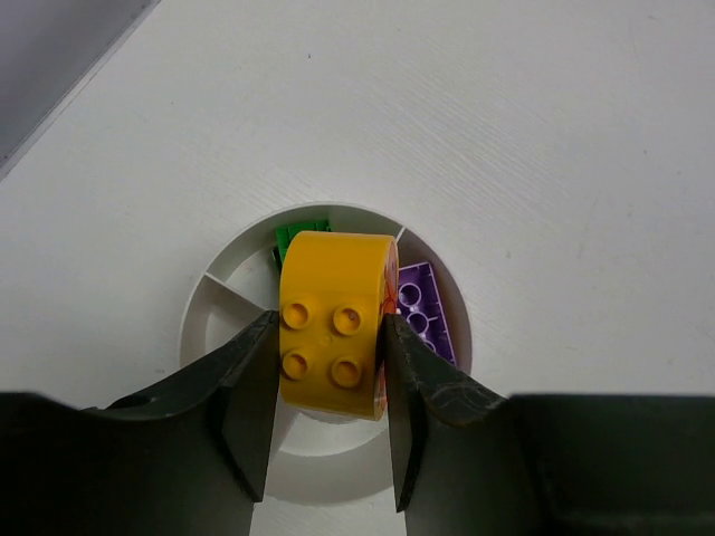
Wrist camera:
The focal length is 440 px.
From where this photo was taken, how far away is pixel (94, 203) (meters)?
0.293 meters
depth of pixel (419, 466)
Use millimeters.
73 millimeters
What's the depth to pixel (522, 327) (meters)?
0.338 meters
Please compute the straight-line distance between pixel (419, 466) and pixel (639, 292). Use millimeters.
369 millimeters
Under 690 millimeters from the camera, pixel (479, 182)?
Yes
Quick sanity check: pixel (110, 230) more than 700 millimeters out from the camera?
No
